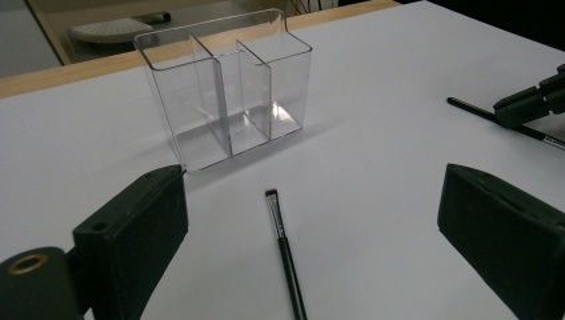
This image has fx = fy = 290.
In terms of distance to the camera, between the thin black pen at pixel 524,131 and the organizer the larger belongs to the thin black pen.
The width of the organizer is 12 cm.
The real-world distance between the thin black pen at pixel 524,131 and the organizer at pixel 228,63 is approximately 32 cm.
